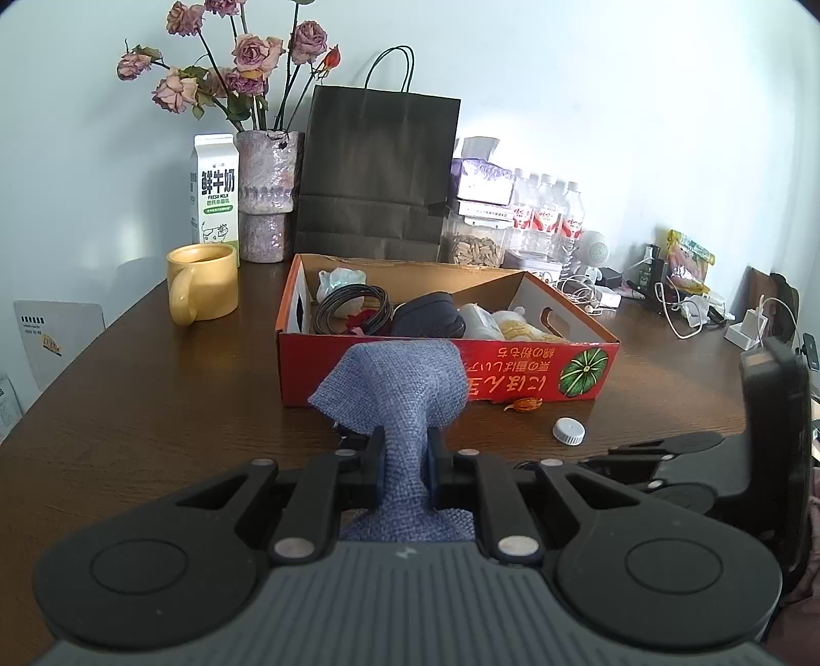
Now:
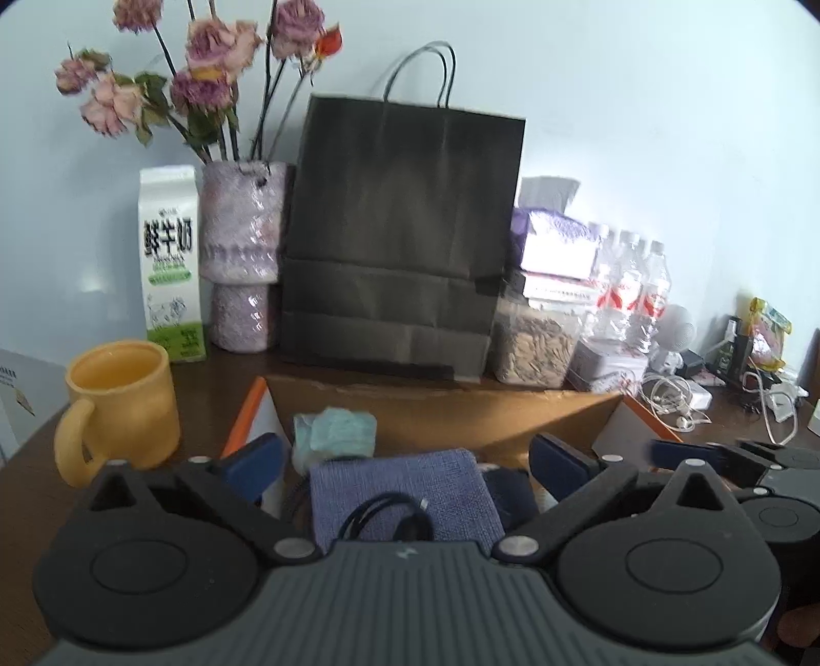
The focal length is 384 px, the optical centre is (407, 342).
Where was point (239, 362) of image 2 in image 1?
[263, 268]
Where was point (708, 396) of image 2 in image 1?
[617, 297]
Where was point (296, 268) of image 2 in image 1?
[307, 201]
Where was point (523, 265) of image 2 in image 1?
[459, 195]
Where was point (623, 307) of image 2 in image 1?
[544, 229]
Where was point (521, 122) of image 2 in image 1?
[458, 101]
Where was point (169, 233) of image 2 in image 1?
[219, 179]
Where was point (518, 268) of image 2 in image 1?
[456, 197]
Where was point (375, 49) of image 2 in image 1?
[357, 48]
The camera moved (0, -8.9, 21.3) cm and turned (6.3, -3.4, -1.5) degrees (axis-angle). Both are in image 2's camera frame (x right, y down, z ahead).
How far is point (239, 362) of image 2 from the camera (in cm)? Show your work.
In image 1: (263, 268)
Lens distortion: too large to triangulate
Estimated depth ~ 44.2 cm
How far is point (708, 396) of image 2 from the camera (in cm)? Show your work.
In image 1: (617, 297)
Lens distortion: too large to triangulate
Estimated depth ~ 45.8 cm
